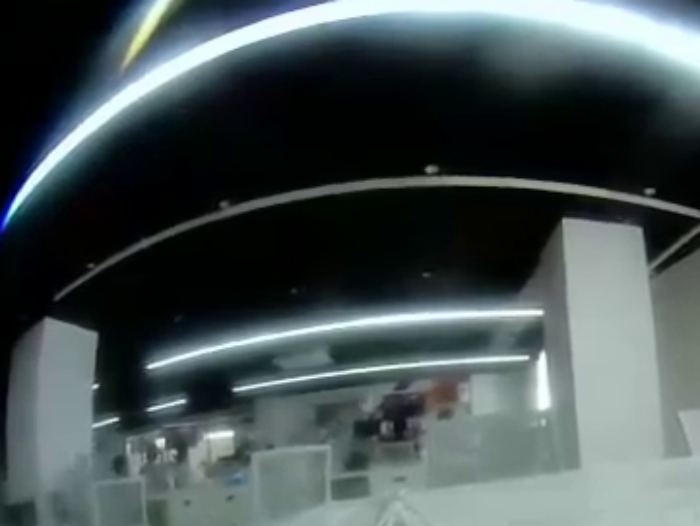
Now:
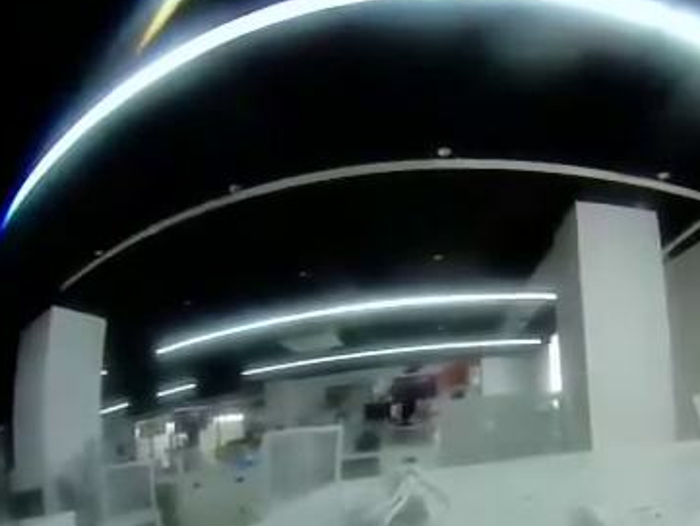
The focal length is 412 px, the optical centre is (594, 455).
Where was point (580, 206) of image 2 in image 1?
[567, 223]
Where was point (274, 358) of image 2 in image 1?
[264, 374]
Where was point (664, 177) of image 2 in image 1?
[649, 193]
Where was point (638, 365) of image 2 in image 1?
[626, 382]
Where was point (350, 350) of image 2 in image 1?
[339, 367]
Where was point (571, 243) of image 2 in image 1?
[557, 260]
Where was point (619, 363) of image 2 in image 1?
[606, 380]
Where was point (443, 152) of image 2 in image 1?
[430, 169]
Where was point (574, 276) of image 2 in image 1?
[561, 292]
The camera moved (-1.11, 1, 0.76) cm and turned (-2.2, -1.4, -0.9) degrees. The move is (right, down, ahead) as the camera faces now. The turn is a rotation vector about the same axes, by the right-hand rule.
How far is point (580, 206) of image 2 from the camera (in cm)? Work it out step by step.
Match in image 1: (567, 223)
Lens distortion: too large to triangulate
Estimated depth ≈ 292.8 cm
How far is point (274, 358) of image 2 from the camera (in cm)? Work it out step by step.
Match in image 1: (264, 374)
Lens distortion: too large to triangulate
Estimated depth ≈ 342.9 cm
